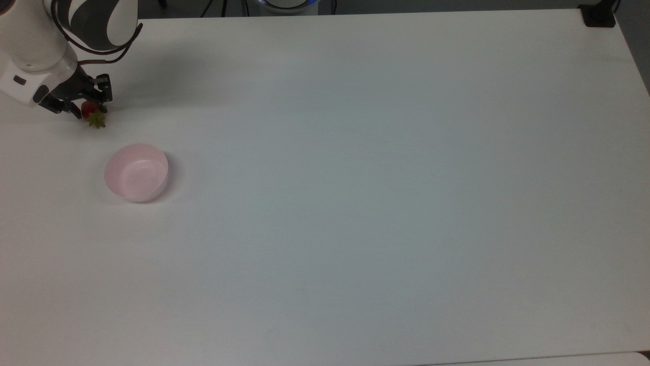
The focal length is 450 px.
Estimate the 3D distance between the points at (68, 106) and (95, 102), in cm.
4.9
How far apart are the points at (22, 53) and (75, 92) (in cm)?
14.6
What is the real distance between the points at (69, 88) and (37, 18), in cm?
16.8
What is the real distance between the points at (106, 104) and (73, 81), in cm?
14.5
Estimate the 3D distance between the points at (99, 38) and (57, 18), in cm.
7.6
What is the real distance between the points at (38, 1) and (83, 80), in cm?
18.0
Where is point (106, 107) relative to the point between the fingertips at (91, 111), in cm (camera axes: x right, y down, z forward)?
3.6, -0.8, -1.0
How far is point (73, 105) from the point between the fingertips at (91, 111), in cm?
3.9
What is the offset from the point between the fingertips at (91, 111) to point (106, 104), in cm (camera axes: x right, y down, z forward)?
3.7, -1.3, -1.2
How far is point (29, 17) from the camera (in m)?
0.64
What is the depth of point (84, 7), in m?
0.66
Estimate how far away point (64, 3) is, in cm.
66.5
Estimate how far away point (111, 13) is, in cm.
66.7
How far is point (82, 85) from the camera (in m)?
0.82
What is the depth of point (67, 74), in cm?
76.5
